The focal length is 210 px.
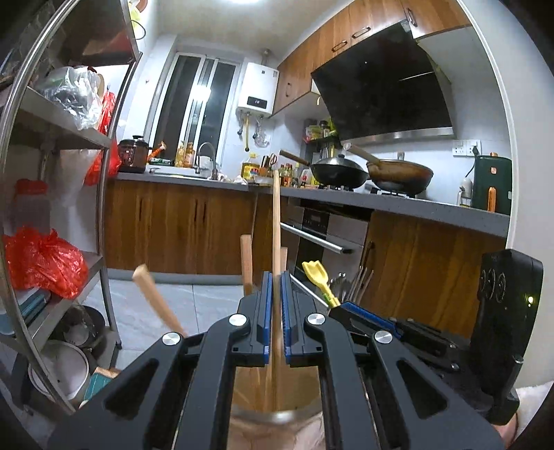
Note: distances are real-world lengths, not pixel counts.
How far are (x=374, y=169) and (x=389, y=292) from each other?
0.52m

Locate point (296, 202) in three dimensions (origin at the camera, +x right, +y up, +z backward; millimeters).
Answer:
(107, 120, -1048)

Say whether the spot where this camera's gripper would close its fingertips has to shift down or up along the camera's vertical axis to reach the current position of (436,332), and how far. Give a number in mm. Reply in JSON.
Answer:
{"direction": "down", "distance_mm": 61}

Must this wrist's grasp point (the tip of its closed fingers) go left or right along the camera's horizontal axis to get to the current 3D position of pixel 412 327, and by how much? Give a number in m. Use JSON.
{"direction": "right", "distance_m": 0.116}

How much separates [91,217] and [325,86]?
1842 millimetres

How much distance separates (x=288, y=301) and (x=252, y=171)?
6.184ft

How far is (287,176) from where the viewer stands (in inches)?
71.16

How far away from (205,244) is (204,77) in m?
1.78

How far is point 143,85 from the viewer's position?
4.409 feet

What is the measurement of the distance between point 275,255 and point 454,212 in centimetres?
43.0

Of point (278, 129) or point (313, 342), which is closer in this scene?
point (313, 342)

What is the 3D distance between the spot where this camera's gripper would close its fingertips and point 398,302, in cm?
50.4

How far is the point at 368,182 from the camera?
1.24 metres

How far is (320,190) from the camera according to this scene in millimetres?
804

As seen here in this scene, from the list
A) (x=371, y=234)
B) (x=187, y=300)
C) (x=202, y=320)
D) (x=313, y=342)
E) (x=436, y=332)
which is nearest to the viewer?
(x=313, y=342)

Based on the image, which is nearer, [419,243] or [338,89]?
[419,243]

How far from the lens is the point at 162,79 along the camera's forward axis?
153.2 centimetres

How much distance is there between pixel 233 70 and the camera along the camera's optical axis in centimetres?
188.4

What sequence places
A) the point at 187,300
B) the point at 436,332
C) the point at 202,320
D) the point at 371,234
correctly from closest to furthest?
1. the point at 436,332
2. the point at 371,234
3. the point at 202,320
4. the point at 187,300

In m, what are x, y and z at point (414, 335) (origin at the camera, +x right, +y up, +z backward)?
(0.116, -0.090, -0.132)

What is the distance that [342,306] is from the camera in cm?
15.8

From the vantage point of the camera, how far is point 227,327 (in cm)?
7.4

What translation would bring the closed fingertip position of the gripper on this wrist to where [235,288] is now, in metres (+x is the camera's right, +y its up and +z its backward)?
(-0.295, -0.439, -1.443)

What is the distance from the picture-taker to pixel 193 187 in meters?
1.37

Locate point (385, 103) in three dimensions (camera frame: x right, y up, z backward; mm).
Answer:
(622, 696, -933)

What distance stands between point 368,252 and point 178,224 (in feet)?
4.01

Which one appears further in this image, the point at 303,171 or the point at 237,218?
the point at 303,171
